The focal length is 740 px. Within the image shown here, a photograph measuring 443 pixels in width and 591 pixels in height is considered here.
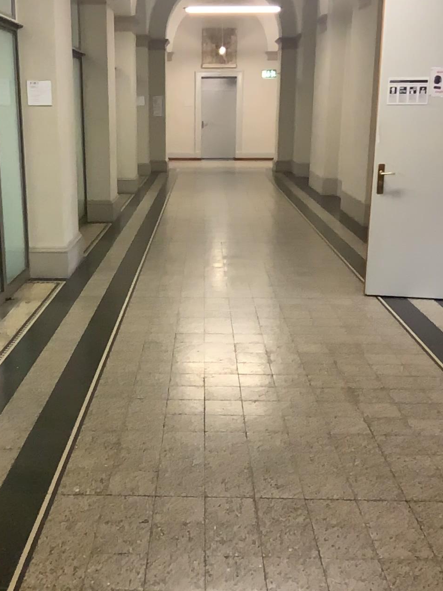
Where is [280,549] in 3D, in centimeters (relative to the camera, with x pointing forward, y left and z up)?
(266, -21, -90)

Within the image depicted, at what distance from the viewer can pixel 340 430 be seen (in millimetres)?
3640

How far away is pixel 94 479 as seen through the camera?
10.2ft

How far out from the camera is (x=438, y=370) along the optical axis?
446cm

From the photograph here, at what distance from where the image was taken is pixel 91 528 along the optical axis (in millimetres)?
2746

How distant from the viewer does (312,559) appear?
2599 millimetres

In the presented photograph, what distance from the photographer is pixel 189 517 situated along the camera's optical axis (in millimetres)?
2843

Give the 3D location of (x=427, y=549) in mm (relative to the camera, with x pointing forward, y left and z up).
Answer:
(2675, -723, -892)

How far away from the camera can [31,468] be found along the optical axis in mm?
3190

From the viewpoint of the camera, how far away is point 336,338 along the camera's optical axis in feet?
16.5

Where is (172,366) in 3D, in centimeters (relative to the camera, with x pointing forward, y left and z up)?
(448, 30, -43)

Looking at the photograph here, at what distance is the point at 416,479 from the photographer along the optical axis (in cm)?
317
